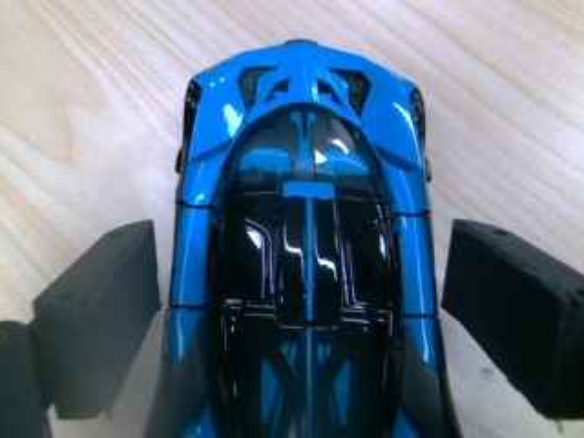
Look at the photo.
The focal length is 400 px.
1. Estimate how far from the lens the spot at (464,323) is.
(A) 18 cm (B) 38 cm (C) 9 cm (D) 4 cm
C
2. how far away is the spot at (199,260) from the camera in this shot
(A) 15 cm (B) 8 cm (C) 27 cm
B
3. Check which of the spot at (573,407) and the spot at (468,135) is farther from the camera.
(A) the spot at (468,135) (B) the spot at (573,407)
A
